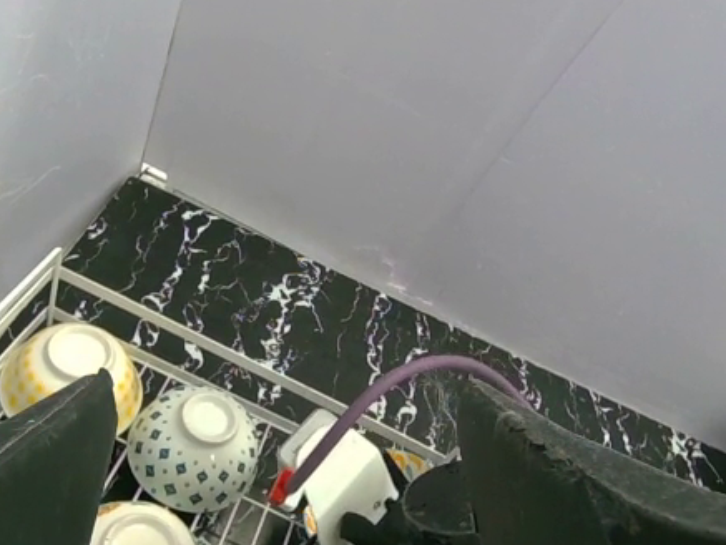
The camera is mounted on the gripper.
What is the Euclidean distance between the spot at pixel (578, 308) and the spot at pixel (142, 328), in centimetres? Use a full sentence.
As the crow flies, the spot at pixel (578, 308) to the spot at pixel (142, 328) is 56.2 cm.

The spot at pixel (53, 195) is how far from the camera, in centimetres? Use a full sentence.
The spot at pixel (53, 195) appears at a camera distance of 64.9 cm.

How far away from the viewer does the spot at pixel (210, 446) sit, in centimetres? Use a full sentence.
The z-distance from the camera to the spot at pixel (210, 446) is 50.9 cm.

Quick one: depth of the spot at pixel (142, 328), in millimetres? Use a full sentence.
The z-distance from the camera to the spot at pixel (142, 328) is 679 mm.

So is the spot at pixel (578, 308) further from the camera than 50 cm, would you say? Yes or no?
Yes

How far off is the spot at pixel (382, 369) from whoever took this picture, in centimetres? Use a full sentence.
The spot at pixel (382, 369) has a depth from the camera of 80.0 cm.

